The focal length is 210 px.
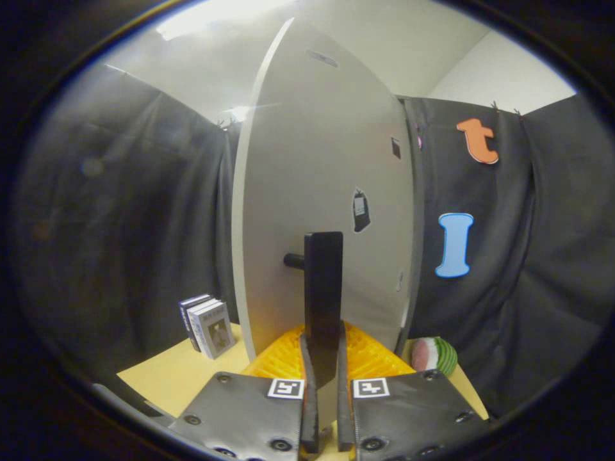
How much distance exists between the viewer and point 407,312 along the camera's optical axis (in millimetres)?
377

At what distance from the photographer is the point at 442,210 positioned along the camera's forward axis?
73.7 centimetres

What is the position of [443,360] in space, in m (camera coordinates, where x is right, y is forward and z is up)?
(0.443, 0.458, -0.504)

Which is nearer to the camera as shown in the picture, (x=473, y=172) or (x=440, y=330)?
(x=473, y=172)

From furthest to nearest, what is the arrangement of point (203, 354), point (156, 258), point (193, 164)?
point (193, 164), point (156, 258), point (203, 354)

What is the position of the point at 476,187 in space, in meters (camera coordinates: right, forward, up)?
(0.687, 0.642, 0.215)

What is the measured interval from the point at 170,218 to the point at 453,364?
1.316 metres

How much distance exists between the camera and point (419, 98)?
0.716m

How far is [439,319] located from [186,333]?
1.233 metres

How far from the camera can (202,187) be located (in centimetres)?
97.4

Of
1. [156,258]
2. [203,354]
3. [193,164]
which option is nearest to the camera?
[203,354]

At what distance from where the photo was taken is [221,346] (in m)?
0.659

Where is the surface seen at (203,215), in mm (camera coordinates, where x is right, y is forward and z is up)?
(-534, 982, 92)

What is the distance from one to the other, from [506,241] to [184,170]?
58.81 inches

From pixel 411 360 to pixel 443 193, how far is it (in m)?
0.787

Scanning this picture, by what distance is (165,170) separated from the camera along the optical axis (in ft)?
2.482

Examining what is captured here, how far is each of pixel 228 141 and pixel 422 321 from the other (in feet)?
5.065

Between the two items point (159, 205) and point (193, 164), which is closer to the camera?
point (159, 205)

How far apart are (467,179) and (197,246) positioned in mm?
1273

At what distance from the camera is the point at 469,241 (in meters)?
0.687

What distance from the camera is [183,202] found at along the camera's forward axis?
0.867 meters

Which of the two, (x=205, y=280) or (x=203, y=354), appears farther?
(x=205, y=280)

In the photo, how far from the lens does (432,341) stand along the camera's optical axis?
58.5 cm
